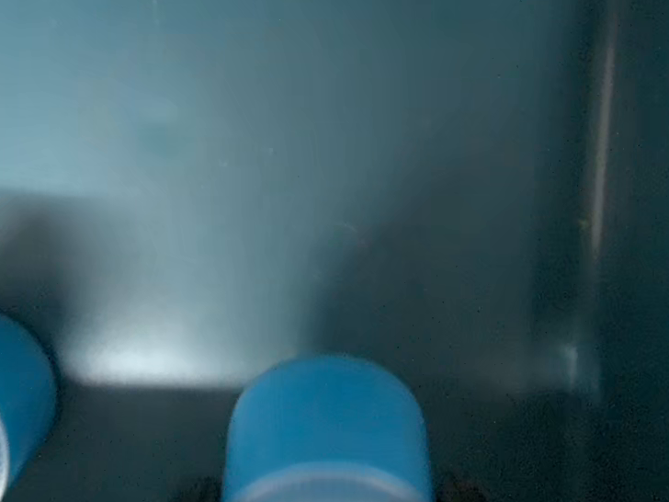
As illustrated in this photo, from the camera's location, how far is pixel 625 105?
0.115 meters

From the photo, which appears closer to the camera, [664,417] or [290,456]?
[290,456]

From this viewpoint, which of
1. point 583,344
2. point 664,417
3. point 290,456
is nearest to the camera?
point 290,456

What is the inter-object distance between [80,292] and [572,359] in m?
0.101

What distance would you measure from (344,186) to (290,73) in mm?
23

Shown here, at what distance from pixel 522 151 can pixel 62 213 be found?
3.60 inches

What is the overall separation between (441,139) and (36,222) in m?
0.081

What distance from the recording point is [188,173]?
121mm

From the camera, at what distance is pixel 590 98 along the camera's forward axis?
4.67 inches

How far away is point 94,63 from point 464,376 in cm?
9.4

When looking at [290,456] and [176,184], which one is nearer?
[290,456]

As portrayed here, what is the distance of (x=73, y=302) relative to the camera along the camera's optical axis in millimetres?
127

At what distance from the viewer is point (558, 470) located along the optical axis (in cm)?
13.8

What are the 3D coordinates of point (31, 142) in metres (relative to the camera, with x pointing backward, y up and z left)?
(-0.118, 0.020, 0.059)

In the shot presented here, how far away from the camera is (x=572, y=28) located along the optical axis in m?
0.115

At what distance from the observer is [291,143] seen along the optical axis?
0.120 m

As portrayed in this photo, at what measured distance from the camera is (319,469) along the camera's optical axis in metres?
0.085

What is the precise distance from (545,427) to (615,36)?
76 millimetres

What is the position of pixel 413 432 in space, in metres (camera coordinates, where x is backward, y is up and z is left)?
(-0.097, -0.024, -0.012)

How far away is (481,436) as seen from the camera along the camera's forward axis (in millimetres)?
136

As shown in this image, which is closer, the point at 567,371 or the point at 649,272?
the point at 649,272

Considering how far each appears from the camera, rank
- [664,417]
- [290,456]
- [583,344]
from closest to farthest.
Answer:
1. [290,456]
2. [664,417]
3. [583,344]

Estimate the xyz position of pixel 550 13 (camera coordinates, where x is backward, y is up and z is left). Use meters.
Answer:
(-0.114, 0.043, -0.041)
